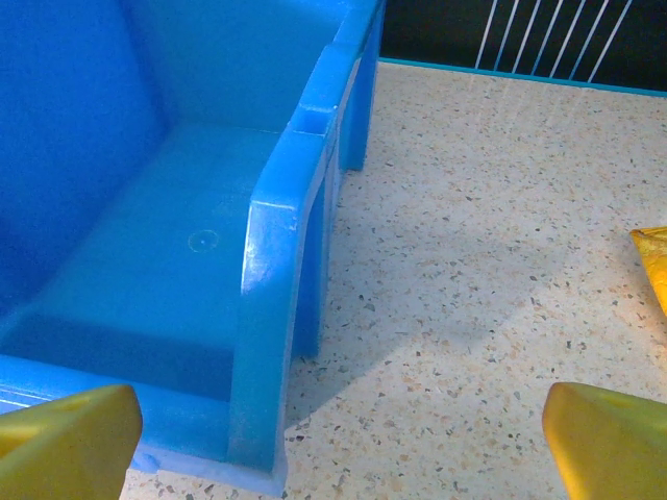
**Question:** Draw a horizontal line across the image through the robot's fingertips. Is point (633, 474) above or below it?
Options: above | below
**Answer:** below

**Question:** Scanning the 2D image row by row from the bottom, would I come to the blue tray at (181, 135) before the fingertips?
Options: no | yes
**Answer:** no

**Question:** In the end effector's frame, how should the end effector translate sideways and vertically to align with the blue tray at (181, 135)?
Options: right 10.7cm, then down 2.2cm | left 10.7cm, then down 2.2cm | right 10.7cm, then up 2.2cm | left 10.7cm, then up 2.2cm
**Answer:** left 10.7cm, then up 2.2cm

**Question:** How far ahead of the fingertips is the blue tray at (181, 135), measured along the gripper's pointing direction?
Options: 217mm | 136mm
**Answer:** 217mm

